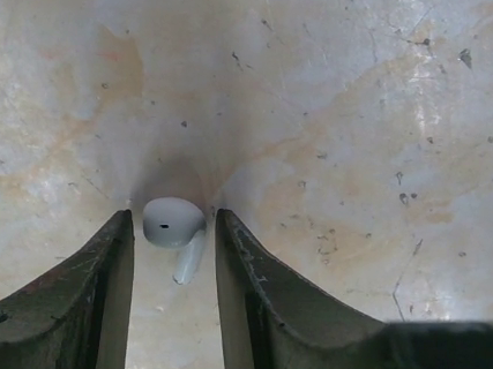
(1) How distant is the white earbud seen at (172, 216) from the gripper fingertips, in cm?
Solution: 0.4 cm.
